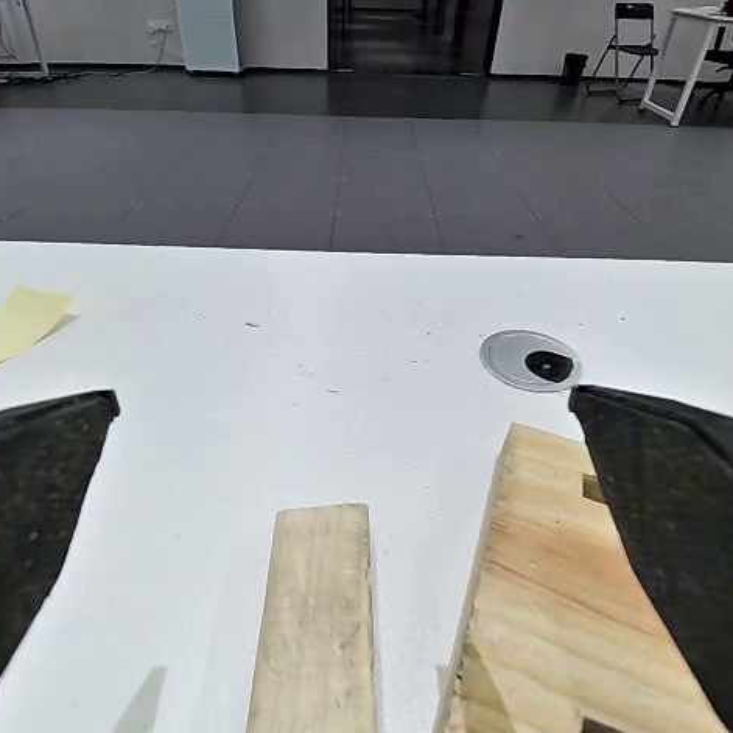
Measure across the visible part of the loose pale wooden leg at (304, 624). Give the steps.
Real span ≈ 3.7 cm
Opposite edges: (262, 624), (372, 624)
Span in pixels = 372 - 262 = 110 px
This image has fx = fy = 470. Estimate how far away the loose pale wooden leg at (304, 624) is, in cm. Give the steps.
Distance from the camera = focal length · real span / span in pixels = 470 · 3.7 / 110 = 15.8 cm
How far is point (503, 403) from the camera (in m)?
0.270
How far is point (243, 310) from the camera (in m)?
0.340
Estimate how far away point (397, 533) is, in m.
0.203
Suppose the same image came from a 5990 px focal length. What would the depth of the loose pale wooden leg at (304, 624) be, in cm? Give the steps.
Distance from the camera = focal length · real span / span in pixels = 5990 · 3.7 / 110 = 201.5 cm
